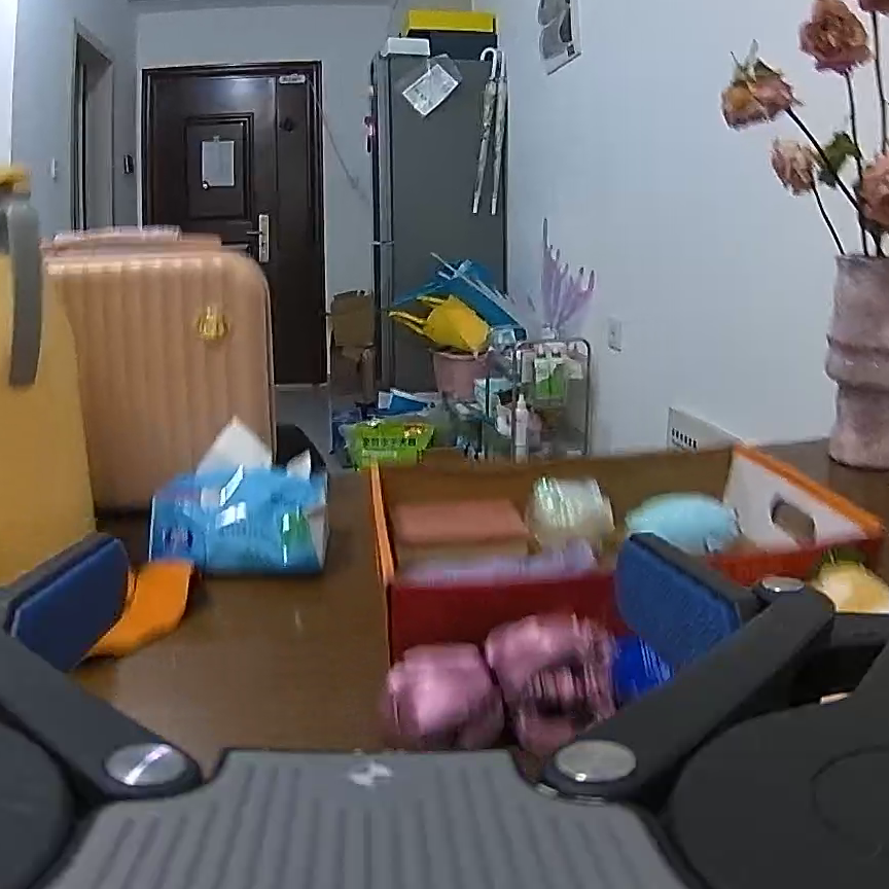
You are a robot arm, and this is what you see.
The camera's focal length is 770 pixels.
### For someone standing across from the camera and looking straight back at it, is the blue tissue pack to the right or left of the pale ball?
right

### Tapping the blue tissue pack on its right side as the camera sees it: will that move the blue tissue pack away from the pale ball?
yes

